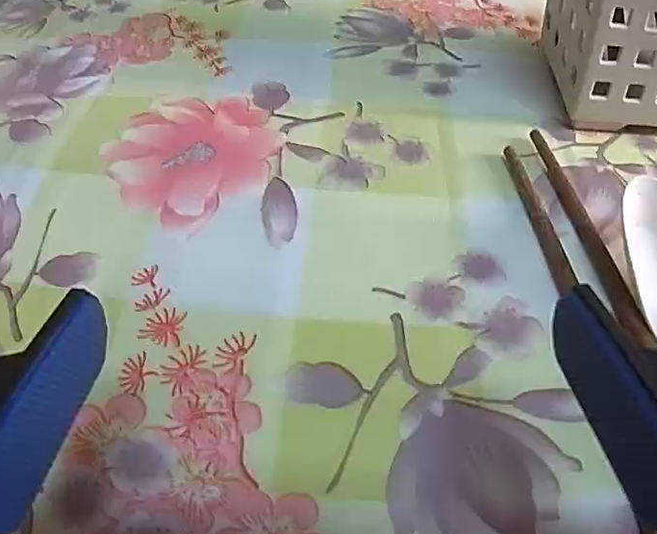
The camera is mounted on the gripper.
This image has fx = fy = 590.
- How far is the surface at (286, 416) from me, looking through this camera?
[A] 7.0 cm
[B] 10.8 cm
[C] 16.7 cm
- C
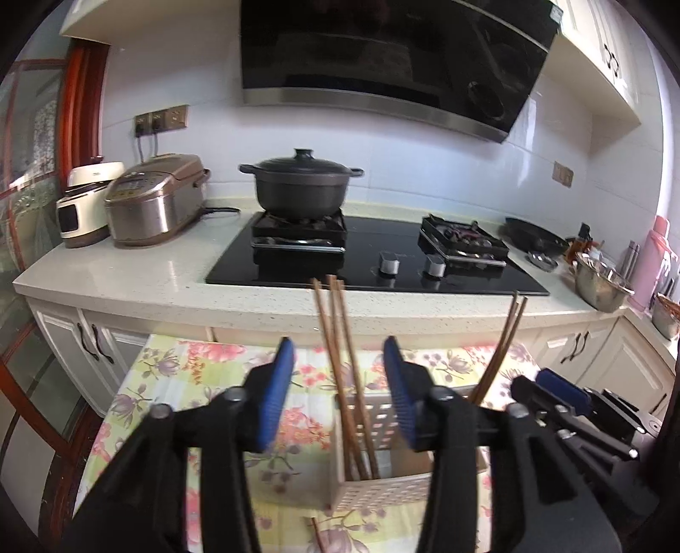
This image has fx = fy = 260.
- How far is the surface at (296, 490) from me, looking through this camera?
[A] 13.6 cm
[B] 23.5 cm
- B
